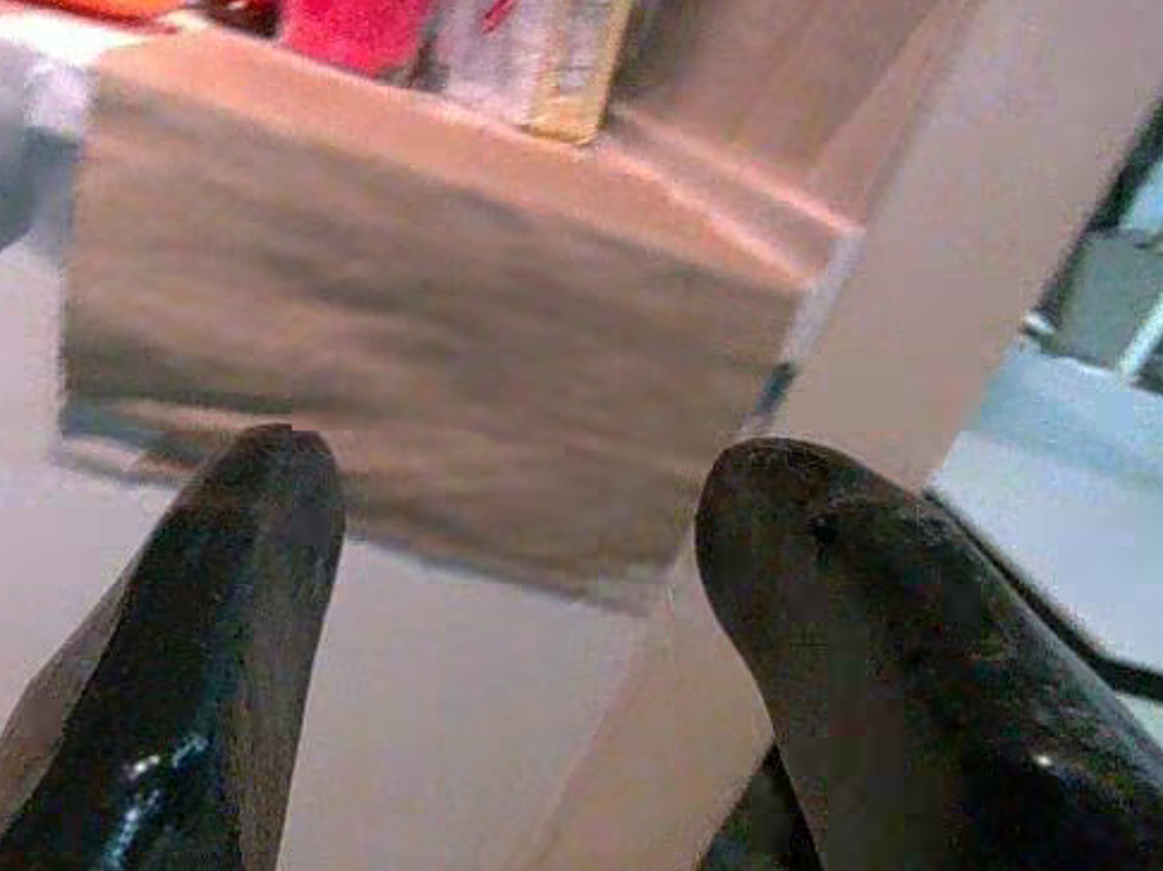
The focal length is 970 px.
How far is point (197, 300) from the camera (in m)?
0.42
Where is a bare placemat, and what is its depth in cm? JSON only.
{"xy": [527, 345], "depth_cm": 43.8}
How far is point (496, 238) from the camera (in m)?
0.42
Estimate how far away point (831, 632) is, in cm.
7.7
